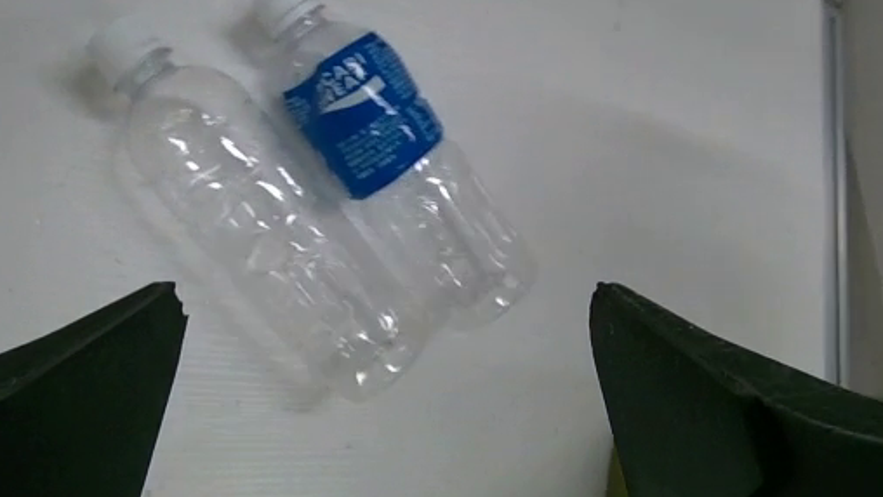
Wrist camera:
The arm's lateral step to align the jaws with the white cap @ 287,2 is 5.4 centimeters left.
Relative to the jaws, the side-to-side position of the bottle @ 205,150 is 9.9 centimeters left.
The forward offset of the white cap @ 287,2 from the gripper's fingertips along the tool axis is 21.6 centimeters.
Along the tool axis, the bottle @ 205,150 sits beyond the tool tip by 16.9 centimeters.
